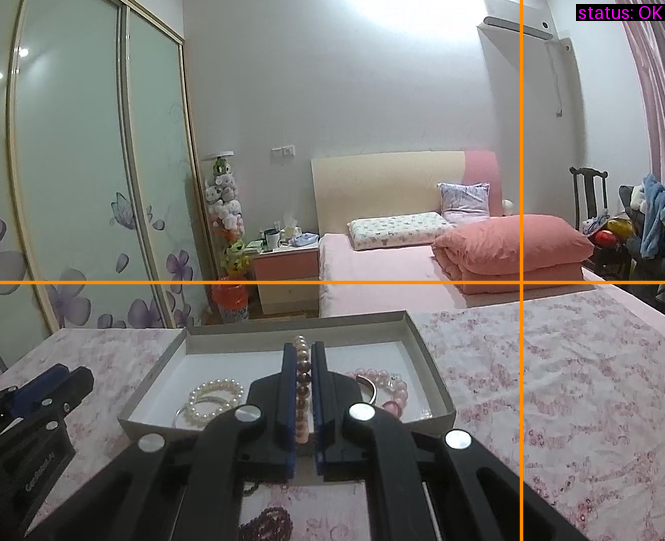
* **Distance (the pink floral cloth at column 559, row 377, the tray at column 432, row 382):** 0.17 metres
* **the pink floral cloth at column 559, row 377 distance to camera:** 0.28 metres
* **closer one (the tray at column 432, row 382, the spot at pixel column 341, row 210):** the tray at column 432, row 382
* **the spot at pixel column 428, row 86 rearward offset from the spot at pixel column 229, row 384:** 1.73 metres
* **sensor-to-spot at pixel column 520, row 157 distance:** 2.22 metres
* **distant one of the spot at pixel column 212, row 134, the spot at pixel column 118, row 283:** the spot at pixel column 212, row 134
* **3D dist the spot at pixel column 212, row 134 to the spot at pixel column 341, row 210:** 1.16 metres
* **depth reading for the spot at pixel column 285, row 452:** 0.07 metres
